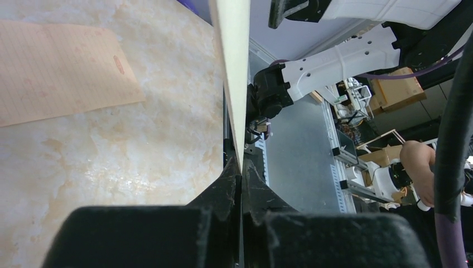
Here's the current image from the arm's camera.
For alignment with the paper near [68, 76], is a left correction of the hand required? yes
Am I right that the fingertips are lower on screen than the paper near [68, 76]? yes
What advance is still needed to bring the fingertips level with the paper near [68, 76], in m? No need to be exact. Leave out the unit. 0.20
